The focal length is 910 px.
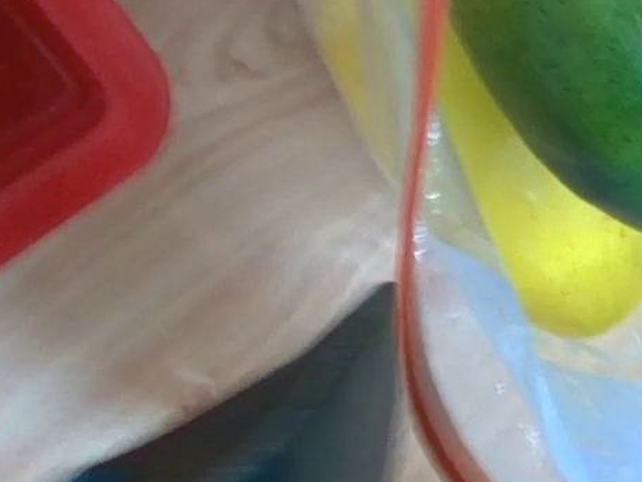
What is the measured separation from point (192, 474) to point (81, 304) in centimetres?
23.2

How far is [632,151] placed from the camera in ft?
0.488

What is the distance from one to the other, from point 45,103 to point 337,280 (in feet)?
0.353

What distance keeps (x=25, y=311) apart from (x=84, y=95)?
3.69 inches

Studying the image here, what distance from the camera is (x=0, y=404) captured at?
0.305 m

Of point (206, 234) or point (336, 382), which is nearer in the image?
point (336, 382)

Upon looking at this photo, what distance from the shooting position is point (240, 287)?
31.5 centimetres

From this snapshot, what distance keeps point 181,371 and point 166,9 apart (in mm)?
116

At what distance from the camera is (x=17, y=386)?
0.999 ft

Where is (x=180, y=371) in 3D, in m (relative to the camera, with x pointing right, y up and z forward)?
(-0.043, -0.042, 0.315)

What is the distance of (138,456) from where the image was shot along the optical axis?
0.087m

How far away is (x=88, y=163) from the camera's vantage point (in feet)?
0.723

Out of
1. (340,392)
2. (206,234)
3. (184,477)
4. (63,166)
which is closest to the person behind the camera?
(184,477)

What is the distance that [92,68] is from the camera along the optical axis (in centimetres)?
21.7

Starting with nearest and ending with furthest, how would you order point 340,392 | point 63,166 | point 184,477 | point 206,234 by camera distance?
point 184,477 → point 340,392 → point 63,166 → point 206,234

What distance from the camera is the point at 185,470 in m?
0.081

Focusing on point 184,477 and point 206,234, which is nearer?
point 184,477

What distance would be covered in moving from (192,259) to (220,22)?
76 mm

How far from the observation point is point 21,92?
0.913 ft

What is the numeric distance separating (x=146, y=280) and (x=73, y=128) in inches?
3.45

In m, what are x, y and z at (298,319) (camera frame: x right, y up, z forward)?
(-0.006, -0.027, 0.322)

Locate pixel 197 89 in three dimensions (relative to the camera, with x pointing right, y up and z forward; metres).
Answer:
(-0.037, 0.048, 0.300)
